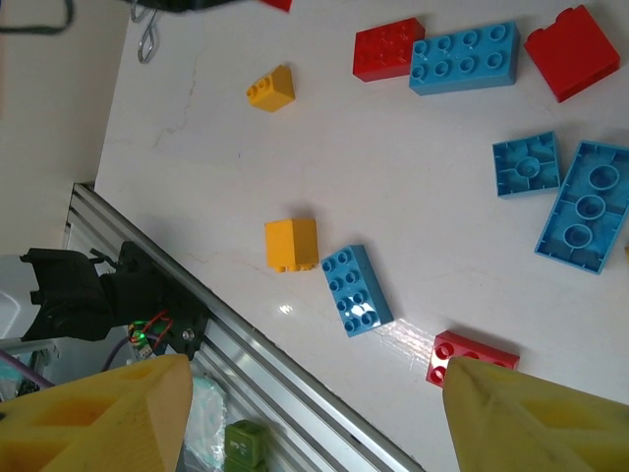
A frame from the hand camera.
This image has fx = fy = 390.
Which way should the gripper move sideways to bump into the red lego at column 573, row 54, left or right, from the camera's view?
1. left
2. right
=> 2
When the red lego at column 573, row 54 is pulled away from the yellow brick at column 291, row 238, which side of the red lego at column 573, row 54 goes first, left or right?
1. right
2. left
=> 1
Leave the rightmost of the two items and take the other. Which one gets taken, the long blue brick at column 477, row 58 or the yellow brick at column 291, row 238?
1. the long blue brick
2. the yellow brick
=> 2
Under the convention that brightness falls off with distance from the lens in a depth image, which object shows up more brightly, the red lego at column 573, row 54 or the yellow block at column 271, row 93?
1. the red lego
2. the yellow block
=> 1
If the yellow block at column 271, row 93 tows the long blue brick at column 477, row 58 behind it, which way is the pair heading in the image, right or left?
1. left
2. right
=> 1
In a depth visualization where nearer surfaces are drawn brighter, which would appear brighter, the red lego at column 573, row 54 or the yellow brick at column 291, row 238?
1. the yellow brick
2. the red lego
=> 2
